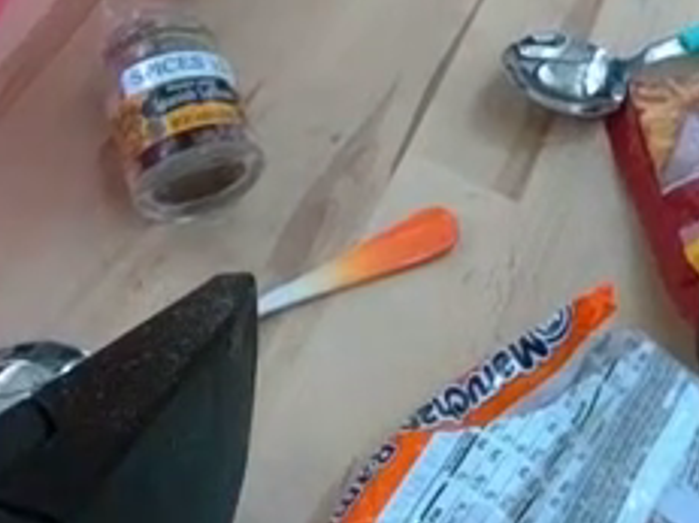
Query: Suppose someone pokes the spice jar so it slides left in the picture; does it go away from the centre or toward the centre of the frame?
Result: away from the centre
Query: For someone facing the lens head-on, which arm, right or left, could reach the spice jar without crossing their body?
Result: right
